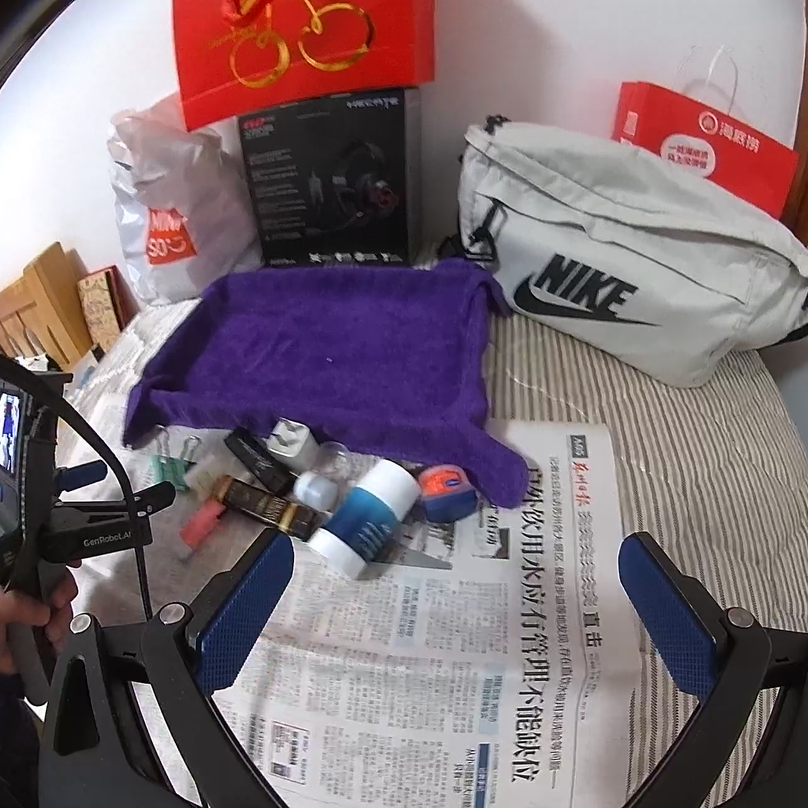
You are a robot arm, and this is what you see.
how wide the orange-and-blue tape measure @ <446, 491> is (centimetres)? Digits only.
3.6
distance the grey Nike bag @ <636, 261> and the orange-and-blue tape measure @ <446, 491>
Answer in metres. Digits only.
0.247
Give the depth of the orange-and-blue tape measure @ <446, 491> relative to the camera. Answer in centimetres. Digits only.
24.2
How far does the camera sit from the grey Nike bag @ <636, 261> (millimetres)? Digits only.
283
